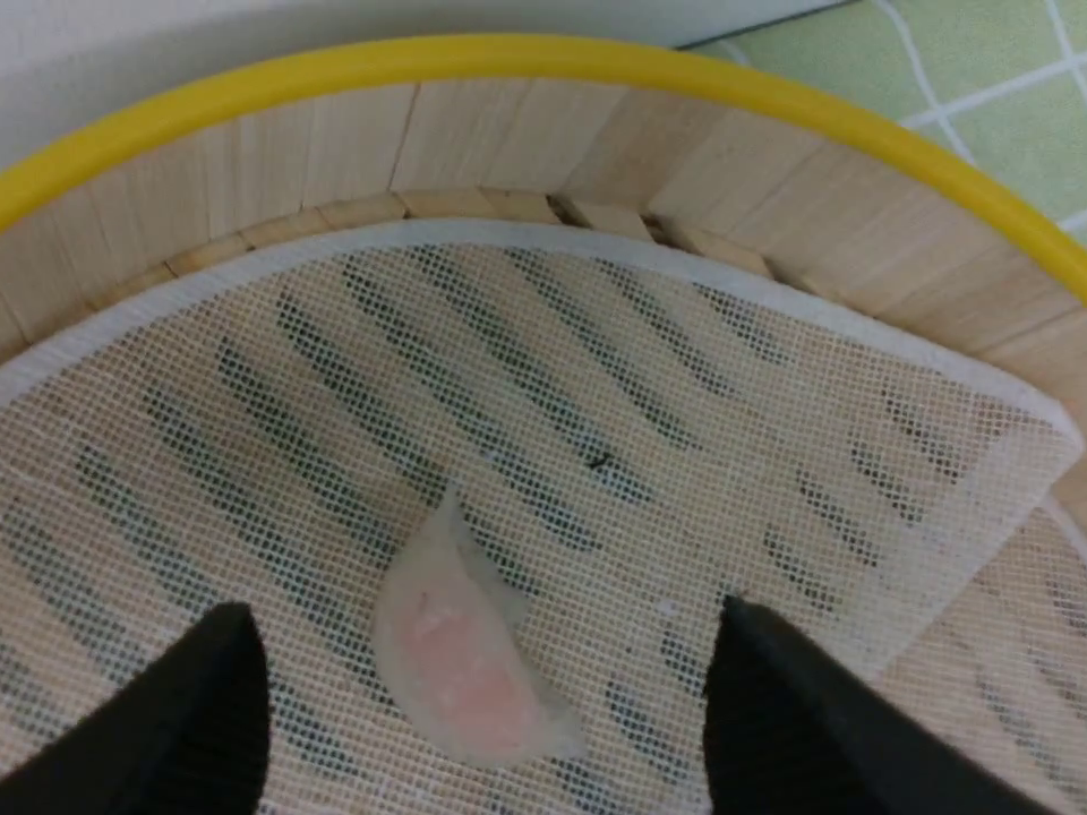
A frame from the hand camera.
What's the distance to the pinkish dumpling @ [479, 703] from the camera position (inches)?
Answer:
6.2 in
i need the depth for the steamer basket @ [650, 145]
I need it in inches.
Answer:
6.7 in
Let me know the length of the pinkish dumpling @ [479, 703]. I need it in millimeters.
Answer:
38 mm
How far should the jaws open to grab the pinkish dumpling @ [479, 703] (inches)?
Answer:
1.0 in
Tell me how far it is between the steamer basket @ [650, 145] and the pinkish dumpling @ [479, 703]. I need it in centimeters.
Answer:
9.4 cm
